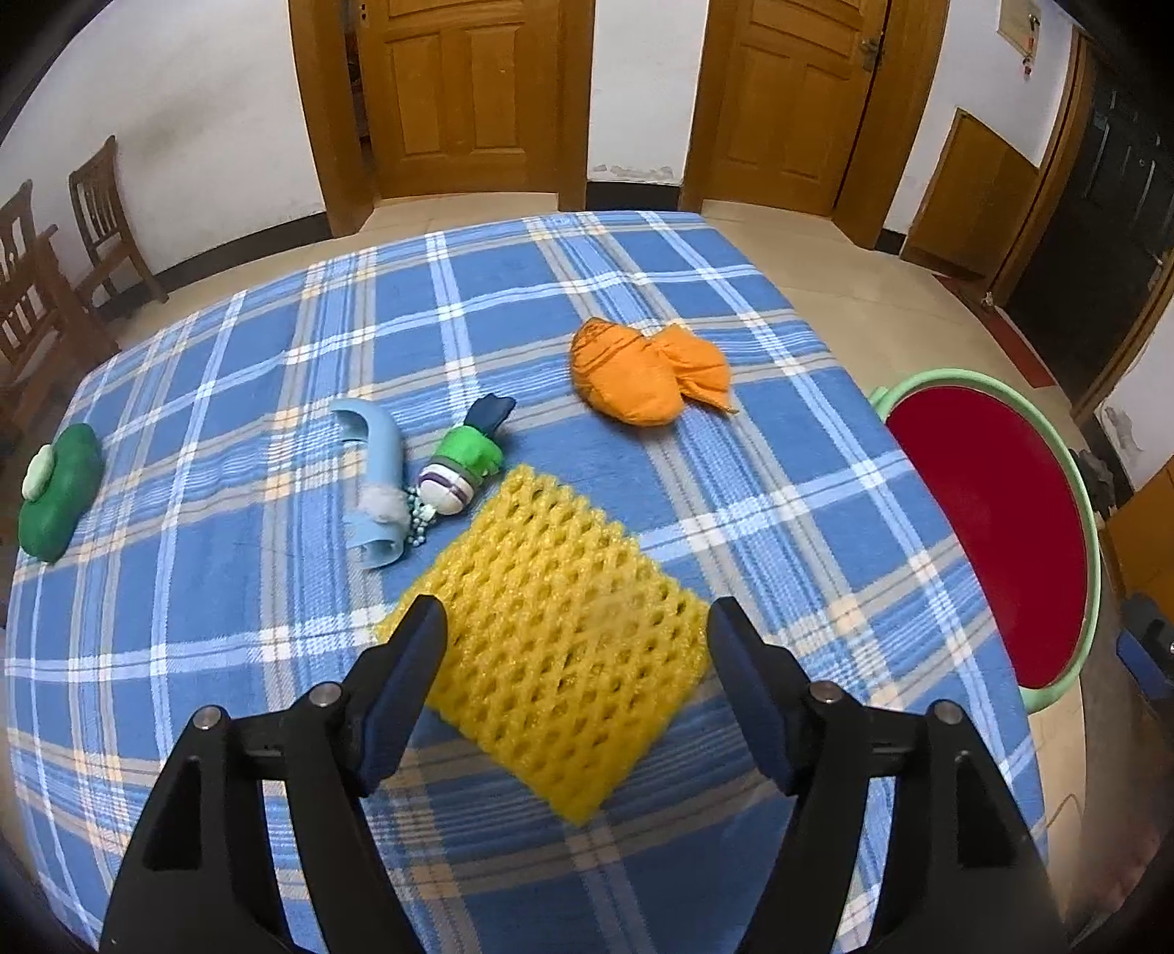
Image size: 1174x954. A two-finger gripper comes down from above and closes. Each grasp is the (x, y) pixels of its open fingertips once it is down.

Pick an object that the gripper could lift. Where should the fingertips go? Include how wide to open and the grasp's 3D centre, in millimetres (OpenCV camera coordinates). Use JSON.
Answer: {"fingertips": [[550, 401], [743, 365]], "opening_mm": 88, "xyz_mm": [30, -43, 179]}

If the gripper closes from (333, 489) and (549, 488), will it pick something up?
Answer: No

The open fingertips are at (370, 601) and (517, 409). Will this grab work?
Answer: Yes

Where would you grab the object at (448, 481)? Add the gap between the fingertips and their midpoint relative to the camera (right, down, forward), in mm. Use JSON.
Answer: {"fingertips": [[346, 487], [535, 406]], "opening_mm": 78, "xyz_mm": [-52, -15, 159]}

